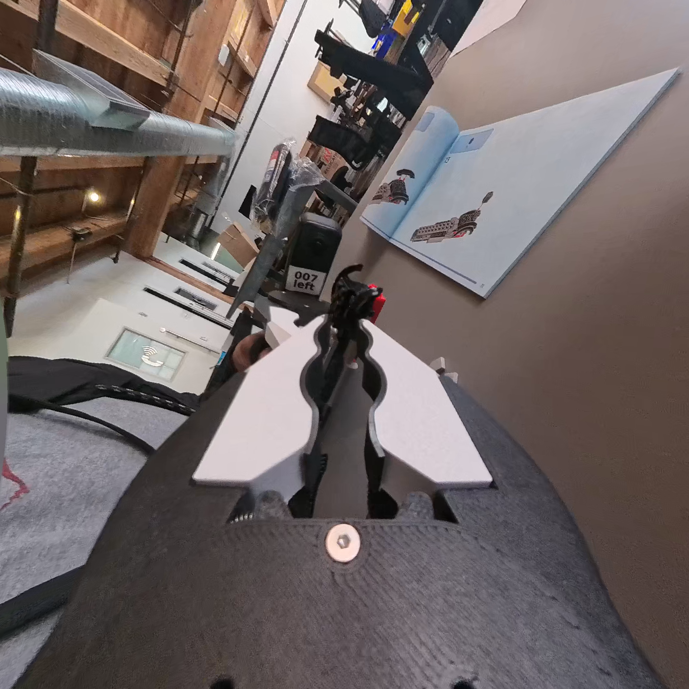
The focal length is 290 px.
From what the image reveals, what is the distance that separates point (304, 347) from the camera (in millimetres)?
108

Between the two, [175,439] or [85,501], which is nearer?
[175,439]

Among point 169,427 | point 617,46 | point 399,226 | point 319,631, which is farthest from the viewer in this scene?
point 399,226

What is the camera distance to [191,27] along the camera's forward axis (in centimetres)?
416.3

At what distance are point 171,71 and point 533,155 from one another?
557.2 cm

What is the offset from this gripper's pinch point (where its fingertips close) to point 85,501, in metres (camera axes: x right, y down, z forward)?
(-0.176, 0.122, 0.045)

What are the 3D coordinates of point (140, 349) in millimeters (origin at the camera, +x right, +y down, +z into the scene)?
(-2911, 69, 4132)

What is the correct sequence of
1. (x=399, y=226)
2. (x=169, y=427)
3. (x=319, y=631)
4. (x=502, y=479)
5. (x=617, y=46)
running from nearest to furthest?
1. (x=319, y=631)
2. (x=502, y=479)
3. (x=617, y=46)
4. (x=169, y=427)
5. (x=399, y=226)

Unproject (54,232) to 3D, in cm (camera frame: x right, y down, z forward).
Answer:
(-382.6, -148.1, 381.6)

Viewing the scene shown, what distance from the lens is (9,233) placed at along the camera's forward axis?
11.009 ft

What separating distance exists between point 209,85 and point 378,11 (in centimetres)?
478.6

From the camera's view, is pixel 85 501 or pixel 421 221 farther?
pixel 421 221

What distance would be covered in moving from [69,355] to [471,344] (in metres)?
4.70

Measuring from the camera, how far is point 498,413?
13.5cm

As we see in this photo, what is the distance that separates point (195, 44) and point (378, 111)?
138.10 inches

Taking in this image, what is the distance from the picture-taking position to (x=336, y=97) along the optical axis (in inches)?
129.53

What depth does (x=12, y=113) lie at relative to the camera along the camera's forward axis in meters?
1.72

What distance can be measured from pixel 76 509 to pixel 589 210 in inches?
13.72

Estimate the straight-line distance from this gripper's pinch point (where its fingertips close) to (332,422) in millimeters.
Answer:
149

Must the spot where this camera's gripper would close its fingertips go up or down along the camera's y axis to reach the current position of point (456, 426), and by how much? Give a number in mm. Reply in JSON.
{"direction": "down", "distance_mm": 37}

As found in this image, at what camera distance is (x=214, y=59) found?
433.8cm

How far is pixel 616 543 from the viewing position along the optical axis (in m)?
0.09

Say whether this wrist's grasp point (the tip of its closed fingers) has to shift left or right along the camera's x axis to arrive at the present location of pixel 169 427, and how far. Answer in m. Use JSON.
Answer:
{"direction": "left", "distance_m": 0.168}

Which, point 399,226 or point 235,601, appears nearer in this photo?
point 235,601

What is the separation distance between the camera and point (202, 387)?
13.828 ft

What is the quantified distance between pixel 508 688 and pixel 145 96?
6298mm

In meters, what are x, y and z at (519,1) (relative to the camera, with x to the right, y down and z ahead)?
(0.194, -0.380, 0.320)
